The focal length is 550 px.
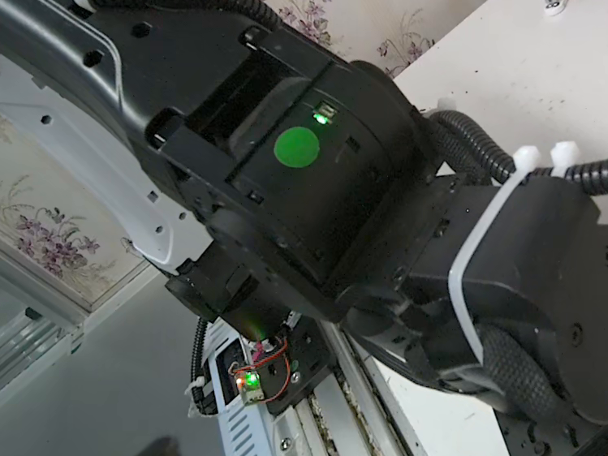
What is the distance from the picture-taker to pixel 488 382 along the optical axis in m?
0.170

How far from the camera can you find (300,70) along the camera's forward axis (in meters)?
0.200

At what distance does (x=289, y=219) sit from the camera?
0.183m

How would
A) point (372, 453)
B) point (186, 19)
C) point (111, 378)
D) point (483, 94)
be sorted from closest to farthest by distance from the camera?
1. point (186, 19)
2. point (372, 453)
3. point (483, 94)
4. point (111, 378)

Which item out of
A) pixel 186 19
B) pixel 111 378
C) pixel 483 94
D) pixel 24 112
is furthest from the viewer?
pixel 111 378

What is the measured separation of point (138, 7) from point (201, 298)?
0.327 m

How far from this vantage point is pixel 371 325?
0.198 m

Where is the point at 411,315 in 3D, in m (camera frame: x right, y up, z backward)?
(0.036, -0.026, -0.179)

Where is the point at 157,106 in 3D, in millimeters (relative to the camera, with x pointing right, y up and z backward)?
(-48, 40, -201)

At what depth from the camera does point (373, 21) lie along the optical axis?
798 millimetres

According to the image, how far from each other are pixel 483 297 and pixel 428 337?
36 millimetres

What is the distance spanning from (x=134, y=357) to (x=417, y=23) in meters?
0.570

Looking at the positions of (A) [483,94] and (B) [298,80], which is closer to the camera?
(B) [298,80]

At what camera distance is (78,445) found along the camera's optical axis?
676 mm

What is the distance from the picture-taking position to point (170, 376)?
64.9cm

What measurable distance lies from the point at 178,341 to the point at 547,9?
0.584 metres

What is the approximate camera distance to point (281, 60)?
7.98 inches

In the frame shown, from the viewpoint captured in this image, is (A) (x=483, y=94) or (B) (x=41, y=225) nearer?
(A) (x=483, y=94)

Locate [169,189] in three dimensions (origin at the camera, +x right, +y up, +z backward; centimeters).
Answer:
(-4.7, 1.5, -21.9)

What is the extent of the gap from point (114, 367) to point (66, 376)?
93 mm

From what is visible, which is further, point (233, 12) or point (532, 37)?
point (532, 37)

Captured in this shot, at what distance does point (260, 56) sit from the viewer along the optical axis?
0.684 feet
